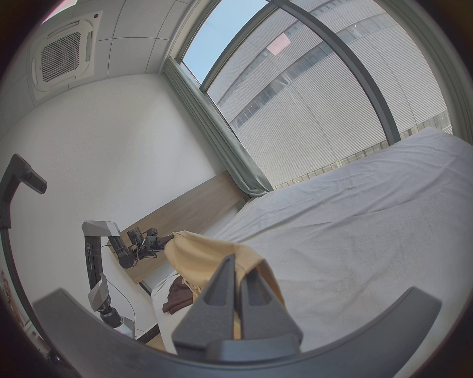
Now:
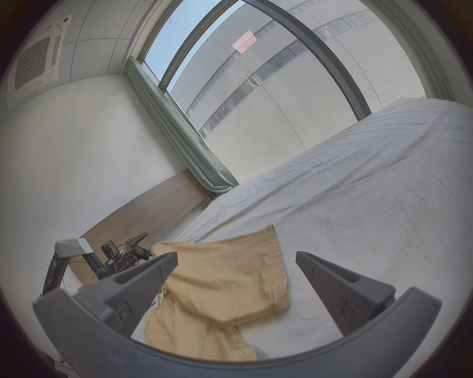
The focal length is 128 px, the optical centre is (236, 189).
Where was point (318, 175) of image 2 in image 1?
[350, 198]
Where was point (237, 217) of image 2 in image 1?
[280, 224]
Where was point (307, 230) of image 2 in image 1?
[339, 242]
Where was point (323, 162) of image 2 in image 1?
[354, 186]
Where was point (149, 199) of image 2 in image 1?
[193, 197]
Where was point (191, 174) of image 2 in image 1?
[229, 176]
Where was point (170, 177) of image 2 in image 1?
[211, 177]
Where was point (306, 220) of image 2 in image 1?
[338, 235]
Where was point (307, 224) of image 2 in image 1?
[339, 238]
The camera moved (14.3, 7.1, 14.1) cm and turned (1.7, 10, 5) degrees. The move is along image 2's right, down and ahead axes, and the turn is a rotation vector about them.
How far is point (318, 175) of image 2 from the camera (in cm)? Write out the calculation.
In image 1: (350, 198)
Lens distortion: too large to triangulate
Depth by eye ≈ 43.1 cm
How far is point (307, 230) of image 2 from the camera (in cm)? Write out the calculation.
In image 1: (339, 242)
Lens distortion: too large to triangulate
Depth by eye ≈ 25.7 cm
